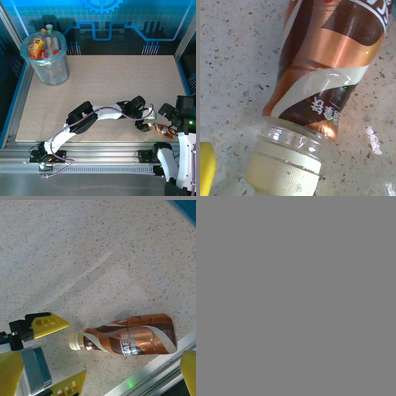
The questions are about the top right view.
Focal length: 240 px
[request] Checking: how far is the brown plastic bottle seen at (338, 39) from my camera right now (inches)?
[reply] The brown plastic bottle seen at (338, 39) sits about 4.2 in away.
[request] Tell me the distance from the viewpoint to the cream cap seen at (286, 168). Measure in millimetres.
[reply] Around 91 mm.
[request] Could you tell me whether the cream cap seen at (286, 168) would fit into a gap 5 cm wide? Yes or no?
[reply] yes
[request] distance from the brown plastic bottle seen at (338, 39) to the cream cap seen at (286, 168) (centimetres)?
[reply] I get 5.7 cm.
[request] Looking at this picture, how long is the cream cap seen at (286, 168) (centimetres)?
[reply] around 3.0 cm
